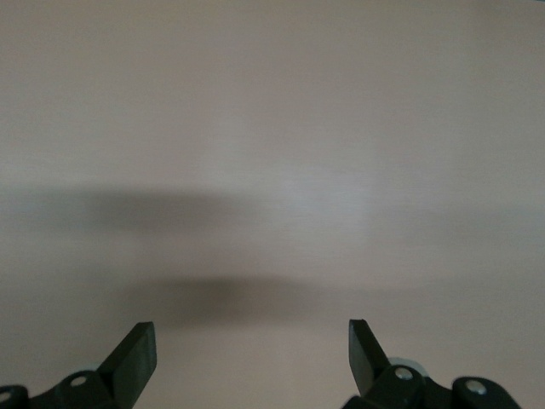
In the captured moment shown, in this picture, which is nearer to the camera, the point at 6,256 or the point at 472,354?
the point at 6,256

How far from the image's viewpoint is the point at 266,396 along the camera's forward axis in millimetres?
257

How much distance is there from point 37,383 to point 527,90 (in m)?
0.455

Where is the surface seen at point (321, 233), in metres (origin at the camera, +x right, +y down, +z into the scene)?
(0.037, 0.022, 0.262)

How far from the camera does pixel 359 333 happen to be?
0.132 meters

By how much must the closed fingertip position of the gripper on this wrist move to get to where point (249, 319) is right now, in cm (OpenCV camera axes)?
(-0.8, 2.8, 9.3)

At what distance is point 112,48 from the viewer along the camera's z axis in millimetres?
247

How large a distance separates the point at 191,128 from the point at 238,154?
42 millimetres

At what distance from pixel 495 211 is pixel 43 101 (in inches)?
14.55

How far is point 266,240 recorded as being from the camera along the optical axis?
0.258m

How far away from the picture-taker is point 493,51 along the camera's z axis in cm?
27.7

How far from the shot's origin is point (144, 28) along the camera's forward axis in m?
0.250

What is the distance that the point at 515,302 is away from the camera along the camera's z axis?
0.278m

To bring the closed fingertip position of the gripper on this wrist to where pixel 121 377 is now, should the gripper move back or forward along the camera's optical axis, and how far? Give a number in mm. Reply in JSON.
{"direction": "back", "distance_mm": 48}

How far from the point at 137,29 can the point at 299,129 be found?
145 millimetres

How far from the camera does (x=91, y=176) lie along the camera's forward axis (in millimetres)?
245

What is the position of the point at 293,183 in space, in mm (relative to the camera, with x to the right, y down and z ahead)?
(15, -18, 260)

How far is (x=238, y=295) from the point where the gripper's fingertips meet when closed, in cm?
9.4

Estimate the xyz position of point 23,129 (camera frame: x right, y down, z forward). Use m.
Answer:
(-0.185, -0.057, 0.241)

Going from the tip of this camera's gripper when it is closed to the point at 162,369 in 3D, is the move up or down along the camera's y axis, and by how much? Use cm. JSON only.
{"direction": "down", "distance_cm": 6.5}

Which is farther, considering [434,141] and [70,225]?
[434,141]

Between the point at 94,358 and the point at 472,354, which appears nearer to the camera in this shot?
the point at 94,358

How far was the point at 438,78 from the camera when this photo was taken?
27.2cm

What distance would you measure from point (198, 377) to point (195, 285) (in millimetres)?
71

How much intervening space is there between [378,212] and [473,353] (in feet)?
0.475
